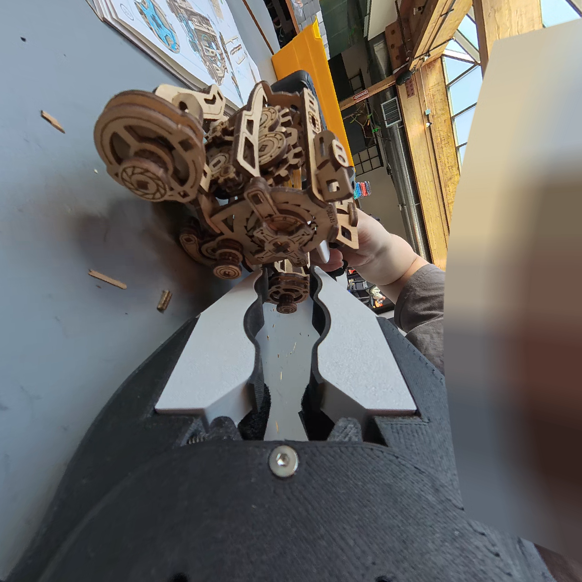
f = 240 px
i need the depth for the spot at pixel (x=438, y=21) 461.1 cm
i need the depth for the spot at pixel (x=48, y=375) 6.6 cm
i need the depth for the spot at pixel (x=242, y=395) 7.0 cm
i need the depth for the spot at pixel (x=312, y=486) 4.7 cm
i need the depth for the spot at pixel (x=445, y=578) 3.7 cm
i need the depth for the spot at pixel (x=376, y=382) 7.0 cm
